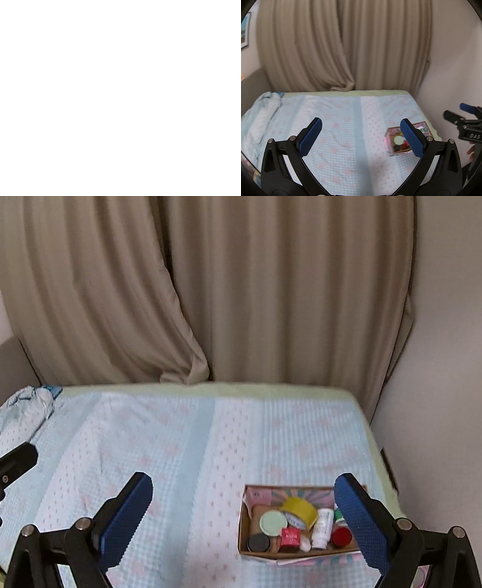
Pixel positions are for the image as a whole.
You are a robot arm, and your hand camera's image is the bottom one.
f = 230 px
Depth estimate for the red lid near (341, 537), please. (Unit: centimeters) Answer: 42.2cm
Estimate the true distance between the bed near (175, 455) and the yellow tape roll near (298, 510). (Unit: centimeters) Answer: 42.5cm
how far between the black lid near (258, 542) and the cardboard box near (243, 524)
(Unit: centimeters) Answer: 6.0cm
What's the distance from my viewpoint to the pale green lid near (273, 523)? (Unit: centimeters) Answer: 46.9cm
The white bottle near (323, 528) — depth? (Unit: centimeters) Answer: 44.5cm
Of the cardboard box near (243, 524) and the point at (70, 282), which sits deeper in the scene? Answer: the point at (70, 282)
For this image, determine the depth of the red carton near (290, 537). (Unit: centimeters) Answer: 39.4cm
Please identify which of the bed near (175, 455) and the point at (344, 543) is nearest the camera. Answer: the point at (344, 543)
